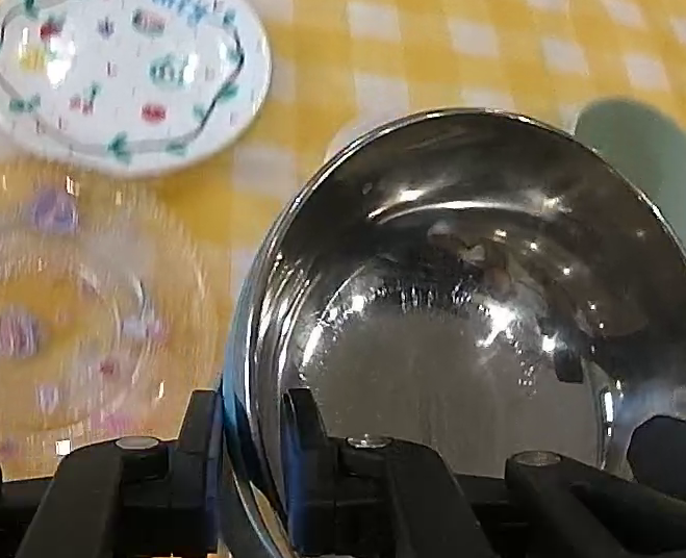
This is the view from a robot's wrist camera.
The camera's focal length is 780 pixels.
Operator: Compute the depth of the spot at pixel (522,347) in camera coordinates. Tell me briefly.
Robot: 20.3 cm, roughly.
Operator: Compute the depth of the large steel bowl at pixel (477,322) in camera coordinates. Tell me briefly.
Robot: 20.1 cm, roughly.
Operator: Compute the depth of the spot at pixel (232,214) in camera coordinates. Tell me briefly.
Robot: 34.7 cm, roughly.
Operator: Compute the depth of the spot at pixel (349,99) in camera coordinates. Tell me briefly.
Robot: 39.6 cm, roughly.
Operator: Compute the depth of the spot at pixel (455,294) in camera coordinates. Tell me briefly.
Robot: 20.1 cm, roughly.
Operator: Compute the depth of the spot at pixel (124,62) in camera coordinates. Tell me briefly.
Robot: 36.0 cm, roughly.
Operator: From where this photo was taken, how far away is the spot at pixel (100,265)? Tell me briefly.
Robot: The depth is 31.5 cm.
